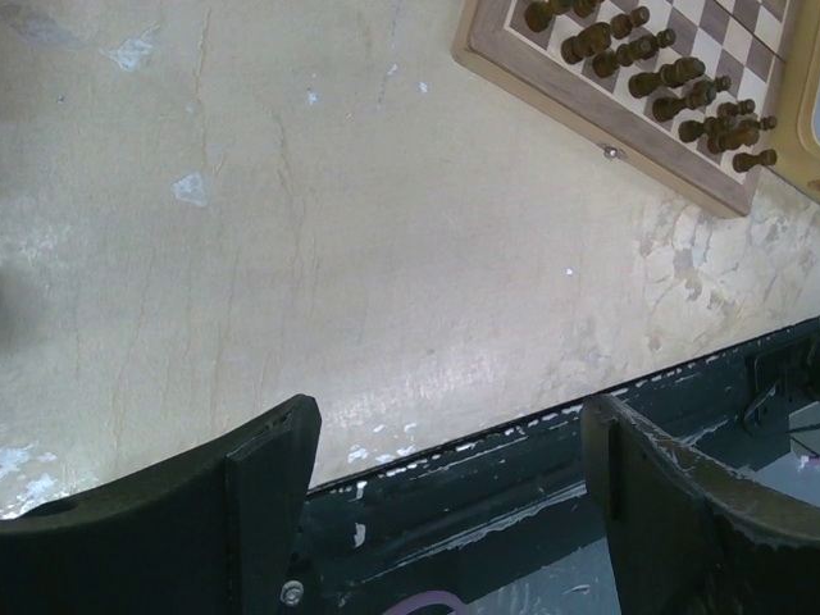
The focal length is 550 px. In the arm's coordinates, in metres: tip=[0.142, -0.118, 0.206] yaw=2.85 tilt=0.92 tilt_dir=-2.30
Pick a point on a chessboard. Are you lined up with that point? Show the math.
Chessboard: pixel (732, 32)
Going straight down, the gripper lands at: (305, 345)
Offset right in the picture ≈ 0.333 m
Offset up in the picture ≈ 0.247 m
Picture right, in the arm's axes = (cos(yaw), sin(yaw)) = (cos(2.85), sin(2.85)) = (-0.958, 0.287)
Picture up, in the arm's axes = (-sin(yaw), cos(yaw)) = (-0.287, -0.958)
Move = offset right × picture right + offset up × picture up = 0.333 × (-0.958, 0.287) + 0.247 × (-0.287, -0.958) = (-0.390, -0.141) m
Goal = tip + move = (0.142, -0.118) + (-0.390, -0.141) = (-0.248, -0.259) m
Distance to move = √((-0.390)² + (-0.141)²) = 0.415 m
Lined up (within 0.02 m)? 0.415 ≥ 0.02, so no
